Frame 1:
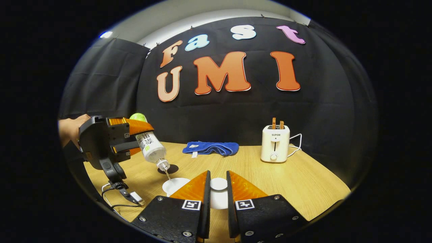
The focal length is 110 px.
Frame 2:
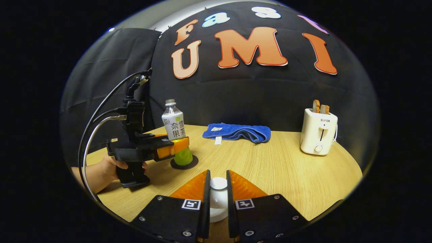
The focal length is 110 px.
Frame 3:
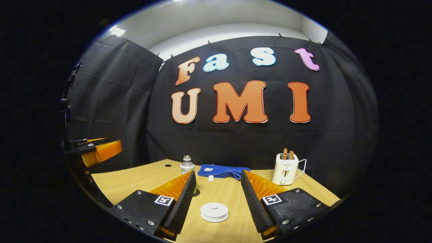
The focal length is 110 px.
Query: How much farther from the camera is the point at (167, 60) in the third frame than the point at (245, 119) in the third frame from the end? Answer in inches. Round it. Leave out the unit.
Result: 19
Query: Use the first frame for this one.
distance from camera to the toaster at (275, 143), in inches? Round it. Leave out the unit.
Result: 14
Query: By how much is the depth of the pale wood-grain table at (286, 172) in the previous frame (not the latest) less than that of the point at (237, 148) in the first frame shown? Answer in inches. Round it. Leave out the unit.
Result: 15
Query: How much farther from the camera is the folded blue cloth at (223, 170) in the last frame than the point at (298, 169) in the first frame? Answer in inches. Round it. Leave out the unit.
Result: 13
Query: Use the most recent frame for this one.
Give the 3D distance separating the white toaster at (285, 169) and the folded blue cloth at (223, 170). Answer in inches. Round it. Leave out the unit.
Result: 14
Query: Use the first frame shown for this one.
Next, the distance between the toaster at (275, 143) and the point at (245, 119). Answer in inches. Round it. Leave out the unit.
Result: 11
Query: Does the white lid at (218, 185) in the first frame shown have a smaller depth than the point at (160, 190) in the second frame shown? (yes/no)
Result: yes
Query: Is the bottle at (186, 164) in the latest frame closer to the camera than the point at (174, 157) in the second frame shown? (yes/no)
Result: no
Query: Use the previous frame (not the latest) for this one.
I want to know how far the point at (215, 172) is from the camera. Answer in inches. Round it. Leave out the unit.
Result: 10
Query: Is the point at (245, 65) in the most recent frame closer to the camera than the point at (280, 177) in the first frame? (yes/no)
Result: no
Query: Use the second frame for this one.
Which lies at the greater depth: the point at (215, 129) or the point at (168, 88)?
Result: point at (168, 88)
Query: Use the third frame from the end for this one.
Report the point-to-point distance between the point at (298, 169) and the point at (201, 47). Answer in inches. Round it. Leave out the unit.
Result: 39
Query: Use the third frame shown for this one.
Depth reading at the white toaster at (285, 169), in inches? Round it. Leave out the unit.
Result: 14
